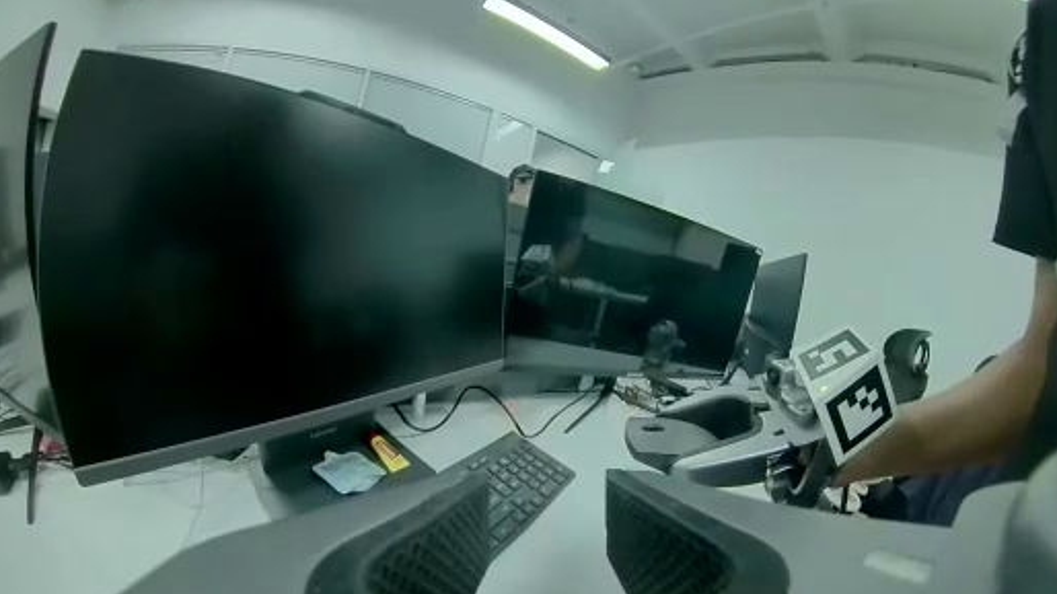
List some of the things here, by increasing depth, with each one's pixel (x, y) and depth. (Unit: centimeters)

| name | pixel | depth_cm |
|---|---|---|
| light blue cloth | [354, 473] | 33.7 |
| black keyboard | [523, 479] | 41.1 |
| black computer monitor | [601, 274] | 58.0 |
| black computer monitor | [774, 311] | 79.5 |

